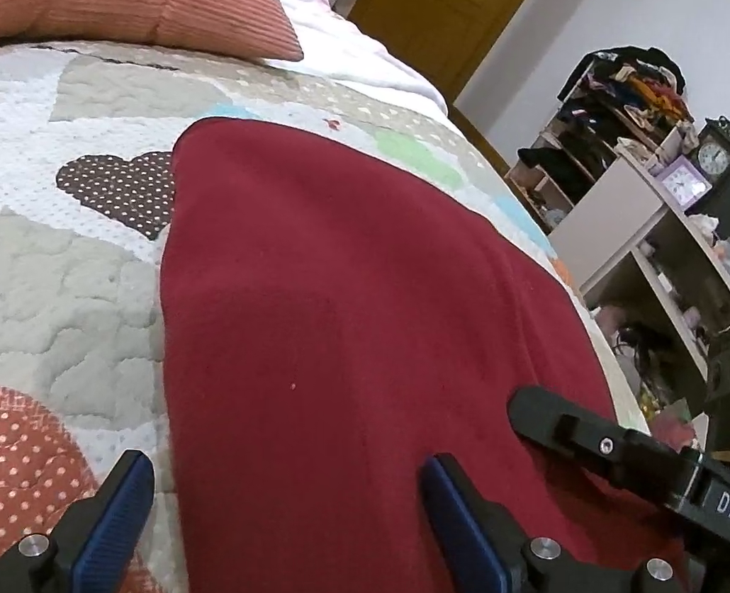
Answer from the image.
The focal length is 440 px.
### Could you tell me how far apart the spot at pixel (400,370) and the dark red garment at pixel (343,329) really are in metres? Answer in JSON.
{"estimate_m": 0.021}

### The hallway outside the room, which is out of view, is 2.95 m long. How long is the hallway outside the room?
2.95 m

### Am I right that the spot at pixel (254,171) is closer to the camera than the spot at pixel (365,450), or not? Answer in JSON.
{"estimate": false}

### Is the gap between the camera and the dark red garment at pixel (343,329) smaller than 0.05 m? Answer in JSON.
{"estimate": false}

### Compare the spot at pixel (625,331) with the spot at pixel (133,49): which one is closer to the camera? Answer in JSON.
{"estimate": "spot at pixel (133,49)"}

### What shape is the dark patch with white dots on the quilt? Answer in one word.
Heart

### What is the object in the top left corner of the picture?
It is a pinkish-orange ribbed pillow.

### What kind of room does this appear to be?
It appears to be a bedroom.

